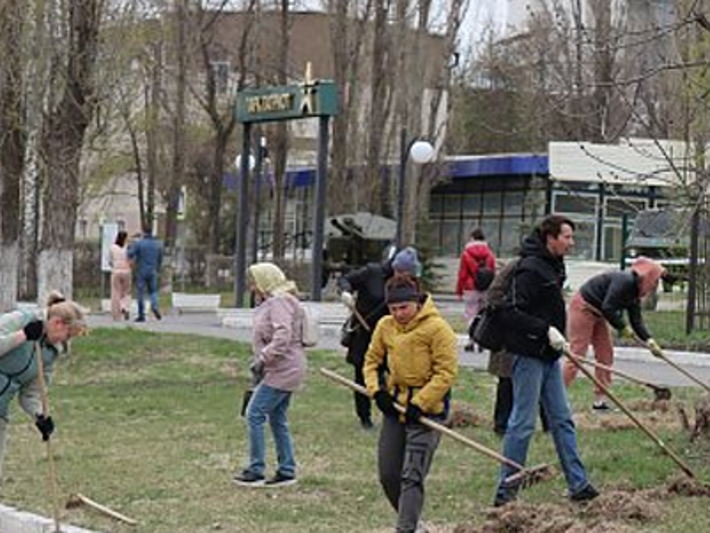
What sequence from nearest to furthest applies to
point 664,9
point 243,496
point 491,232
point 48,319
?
point 48,319, point 243,496, point 664,9, point 491,232

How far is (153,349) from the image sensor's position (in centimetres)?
2508

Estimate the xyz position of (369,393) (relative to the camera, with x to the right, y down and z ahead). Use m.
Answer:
(0.08, 0.74, 10.70)

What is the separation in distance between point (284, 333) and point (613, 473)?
8.63 ft

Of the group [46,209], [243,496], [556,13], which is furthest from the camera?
[556,13]

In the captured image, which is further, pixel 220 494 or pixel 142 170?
pixel 142 170

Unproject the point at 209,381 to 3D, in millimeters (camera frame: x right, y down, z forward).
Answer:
(-1689, 1344, 21694)

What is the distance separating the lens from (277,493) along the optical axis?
13355 millimetres

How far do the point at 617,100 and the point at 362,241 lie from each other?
20695mm

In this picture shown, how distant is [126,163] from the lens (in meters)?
59.2

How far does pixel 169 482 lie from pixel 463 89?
4369 centimetres

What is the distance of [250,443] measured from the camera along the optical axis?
13923 millimetres

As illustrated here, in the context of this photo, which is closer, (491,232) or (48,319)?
(48,319)

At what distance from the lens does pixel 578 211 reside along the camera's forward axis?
5046cm

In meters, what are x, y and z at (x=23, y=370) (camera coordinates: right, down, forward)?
(-1.88, 0.60, 10.67)

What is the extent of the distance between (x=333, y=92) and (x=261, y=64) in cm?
2230

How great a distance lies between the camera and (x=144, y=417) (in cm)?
1857

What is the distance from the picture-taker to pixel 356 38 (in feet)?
143

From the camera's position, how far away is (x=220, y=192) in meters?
54.6

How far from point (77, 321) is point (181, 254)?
4058 centimetres

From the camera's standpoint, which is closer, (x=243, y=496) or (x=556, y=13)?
(x=243, y=496)

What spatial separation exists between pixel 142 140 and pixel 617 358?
36.6m

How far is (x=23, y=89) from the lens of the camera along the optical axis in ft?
80.1
